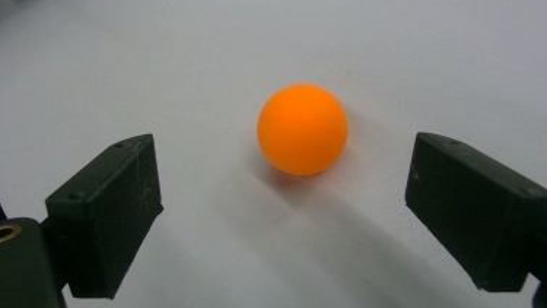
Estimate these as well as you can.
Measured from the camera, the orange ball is 12.7 cm away.
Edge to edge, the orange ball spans 3.8 cm.
